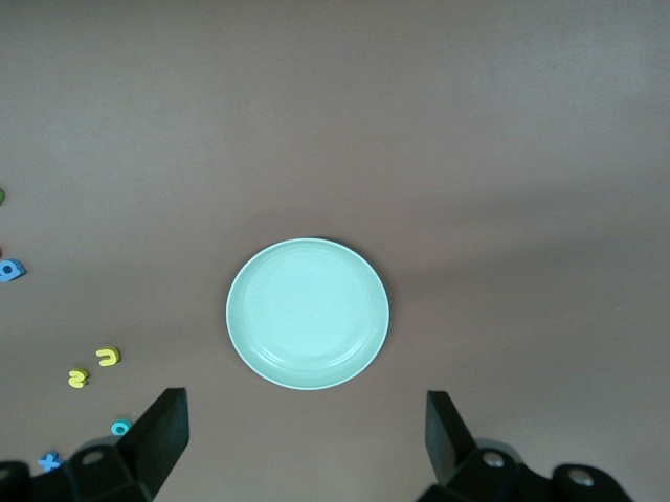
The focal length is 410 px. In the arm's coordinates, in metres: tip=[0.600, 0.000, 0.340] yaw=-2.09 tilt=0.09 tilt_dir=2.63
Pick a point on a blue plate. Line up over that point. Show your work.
Blue plate: pixel (308, 305)
Going straight down, the gripper lands at: (325, 246)
Gap right in the image ~ -0.023 m
Gap up in the image ~ -0.078 m
Image right, in the arm's axes = (cos(yaw), sin(yaw)) = (cos(-2.09), sin(-2.09)) = (-0.496, -0.868)
Image up, in the arm's axes = (-sin(yaw), cos(yaw)) = (0.868, -0.496)
Move = gap right * image right + gap up * image up = -0.023 * (-0.496, -0.868) + (-0.078) * (0.868, -0.496) = (-0.056, 0.059) m
Target = tip + move = (0.600, 0.000) + (-0.056, 0.059) = (0.544, 0.059) m
Length of the move = sqrt((-0.056)**2 + 0.059**2) = 0.081 m
Lined up already (within 0.02 m)? 0.081 >= 0.02, so no
